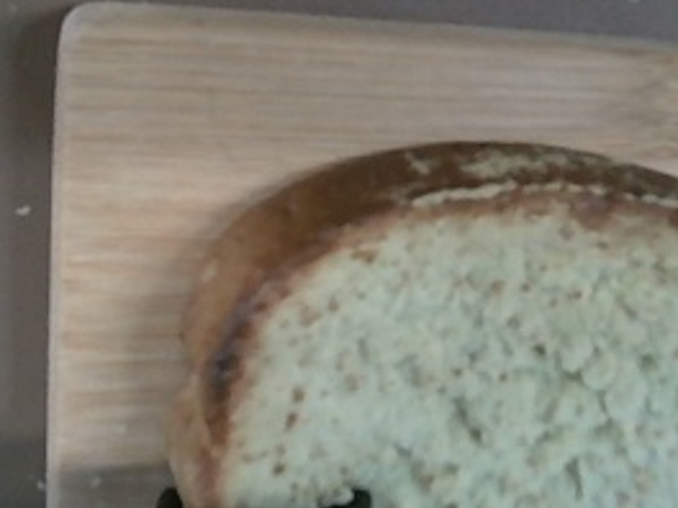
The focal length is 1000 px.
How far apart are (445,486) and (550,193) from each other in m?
0.049

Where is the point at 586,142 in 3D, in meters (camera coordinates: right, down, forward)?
(0.040, -0.018, 0.161)

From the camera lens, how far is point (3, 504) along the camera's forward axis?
0.583 feet

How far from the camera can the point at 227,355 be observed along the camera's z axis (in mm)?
140

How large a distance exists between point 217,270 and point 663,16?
0.089 meters

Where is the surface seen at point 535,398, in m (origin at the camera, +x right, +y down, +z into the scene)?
(0.030, 0.022, 0.154)

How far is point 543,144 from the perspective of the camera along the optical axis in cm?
15.7

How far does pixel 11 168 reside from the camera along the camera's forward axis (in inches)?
6.07

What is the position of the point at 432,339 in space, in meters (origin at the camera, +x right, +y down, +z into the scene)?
(0.014, 0.012, 0.146)

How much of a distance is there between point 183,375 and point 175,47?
5.3 cm

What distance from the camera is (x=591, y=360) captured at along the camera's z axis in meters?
0.153

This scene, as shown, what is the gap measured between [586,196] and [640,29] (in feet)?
0.145

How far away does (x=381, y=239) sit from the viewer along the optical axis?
0.139 meters

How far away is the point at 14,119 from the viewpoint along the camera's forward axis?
151 millimetres

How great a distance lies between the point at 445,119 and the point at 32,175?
65mm

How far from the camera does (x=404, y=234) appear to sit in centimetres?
13.9

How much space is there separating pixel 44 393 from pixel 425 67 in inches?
3.33

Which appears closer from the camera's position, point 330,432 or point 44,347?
point 330,432

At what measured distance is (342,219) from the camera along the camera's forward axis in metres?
0.139
